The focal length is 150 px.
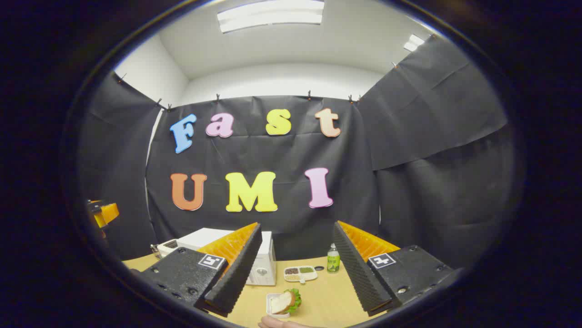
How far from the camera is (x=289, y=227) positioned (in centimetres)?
88.9

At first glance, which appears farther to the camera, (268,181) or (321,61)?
(321,61)

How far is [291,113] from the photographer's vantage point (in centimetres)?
110.2

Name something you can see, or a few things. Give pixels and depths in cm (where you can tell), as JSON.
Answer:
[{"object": "green bottle", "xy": [333, 259], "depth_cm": 53.8}, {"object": "divided white dish", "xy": [300, 273], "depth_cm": 55.3}, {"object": "small white tray", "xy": [268, 299]}, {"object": "microwave oven", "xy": [263, 262], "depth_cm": 45.3}]

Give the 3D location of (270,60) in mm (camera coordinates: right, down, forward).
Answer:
(-334, -1764, 1558)

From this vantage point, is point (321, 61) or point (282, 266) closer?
point (282, 266)

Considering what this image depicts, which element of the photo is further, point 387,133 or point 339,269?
point 387,133

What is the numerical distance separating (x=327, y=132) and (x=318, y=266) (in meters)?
1.04

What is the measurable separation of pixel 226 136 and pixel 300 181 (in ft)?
2.17

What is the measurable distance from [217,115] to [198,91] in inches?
43.28

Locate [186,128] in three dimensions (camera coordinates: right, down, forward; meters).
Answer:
(-0.892, -0.367, 0.937)

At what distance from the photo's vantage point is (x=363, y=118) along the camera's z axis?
1.14m

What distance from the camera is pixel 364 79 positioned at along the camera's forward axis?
1.62 metres

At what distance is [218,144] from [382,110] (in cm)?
127.9

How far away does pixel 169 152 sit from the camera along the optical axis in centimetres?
87.4

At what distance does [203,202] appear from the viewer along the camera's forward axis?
2.861 ft

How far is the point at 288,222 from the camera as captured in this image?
2.941 feet

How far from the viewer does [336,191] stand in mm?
997
